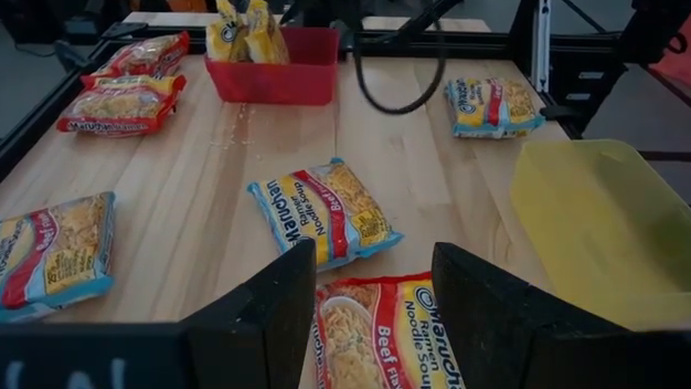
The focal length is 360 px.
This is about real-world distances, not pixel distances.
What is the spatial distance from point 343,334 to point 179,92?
454 millimetres

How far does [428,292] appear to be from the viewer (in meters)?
0.304

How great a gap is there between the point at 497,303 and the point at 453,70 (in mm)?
626

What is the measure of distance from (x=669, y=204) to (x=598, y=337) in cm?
41.2

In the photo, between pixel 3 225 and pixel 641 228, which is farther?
pixel 641 228

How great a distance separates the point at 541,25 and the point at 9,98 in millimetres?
2535

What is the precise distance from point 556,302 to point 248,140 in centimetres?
45.1

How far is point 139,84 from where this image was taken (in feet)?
1.602

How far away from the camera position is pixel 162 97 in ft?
1.606

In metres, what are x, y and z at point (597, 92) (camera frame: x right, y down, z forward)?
(0.503, -0.204, 0.705)

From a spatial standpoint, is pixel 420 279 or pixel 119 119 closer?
pixel 420 279

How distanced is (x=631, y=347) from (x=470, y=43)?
0.721 m

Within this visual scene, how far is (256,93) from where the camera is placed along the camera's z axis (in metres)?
0.520

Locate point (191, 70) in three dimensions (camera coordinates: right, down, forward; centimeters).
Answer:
(-25.6, -20.6, 59.3)

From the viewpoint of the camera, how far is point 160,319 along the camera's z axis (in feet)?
1.006

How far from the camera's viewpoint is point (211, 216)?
1.271ft

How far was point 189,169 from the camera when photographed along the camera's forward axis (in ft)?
1.424

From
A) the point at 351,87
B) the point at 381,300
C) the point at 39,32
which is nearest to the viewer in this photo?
the point at 381,300

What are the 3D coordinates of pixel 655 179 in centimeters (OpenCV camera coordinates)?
(31.7, -1.5, 36.1)

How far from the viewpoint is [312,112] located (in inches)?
20.61

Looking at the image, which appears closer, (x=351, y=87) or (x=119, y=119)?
(x=119, y=119)

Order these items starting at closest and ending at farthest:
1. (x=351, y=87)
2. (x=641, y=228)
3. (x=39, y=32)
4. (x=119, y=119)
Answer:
(x=641, y=228)
(x=119, y=119)
(x=351, y=87)
(x=39, y=32)

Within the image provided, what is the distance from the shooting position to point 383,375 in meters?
0.243
